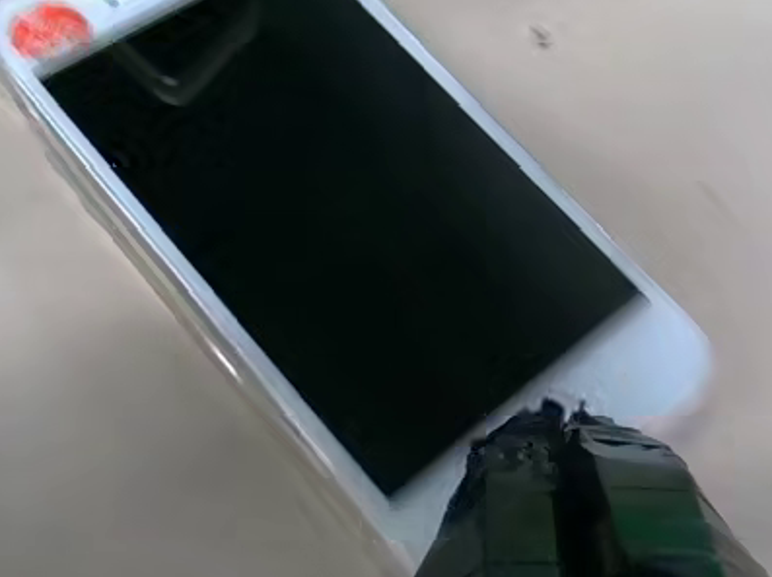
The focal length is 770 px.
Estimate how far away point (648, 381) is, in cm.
12.0
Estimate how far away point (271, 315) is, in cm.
11.4
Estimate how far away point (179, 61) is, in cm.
12.6
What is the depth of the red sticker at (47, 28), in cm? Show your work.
Physical span: about 1.2 cm
Opposite edges: (11, 41), (83, 16)
Span in the image = sqrt((83 - 11)^2 + (41 - 16)^2) = 76 px
Depth = focal length * physical span / span in the image = 770 * 1.2 / 76 = 12.2 cm
